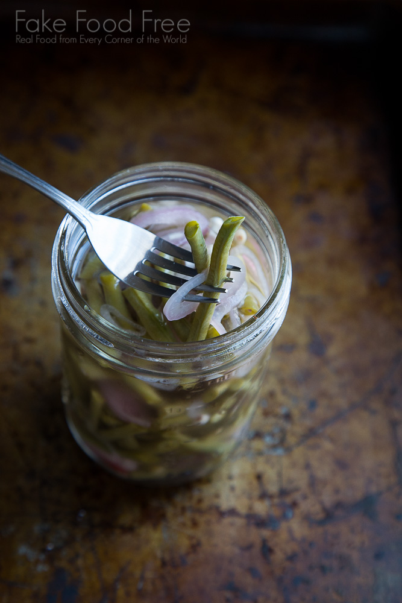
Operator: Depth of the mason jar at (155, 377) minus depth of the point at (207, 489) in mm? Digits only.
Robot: -74
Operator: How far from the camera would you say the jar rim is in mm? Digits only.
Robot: 296
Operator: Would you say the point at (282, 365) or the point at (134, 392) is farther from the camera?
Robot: point at (282, 365)
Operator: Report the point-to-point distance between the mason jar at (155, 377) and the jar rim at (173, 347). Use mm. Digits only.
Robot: 18
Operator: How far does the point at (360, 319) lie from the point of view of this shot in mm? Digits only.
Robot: 426
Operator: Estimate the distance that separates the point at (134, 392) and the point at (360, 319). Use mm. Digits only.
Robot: 149
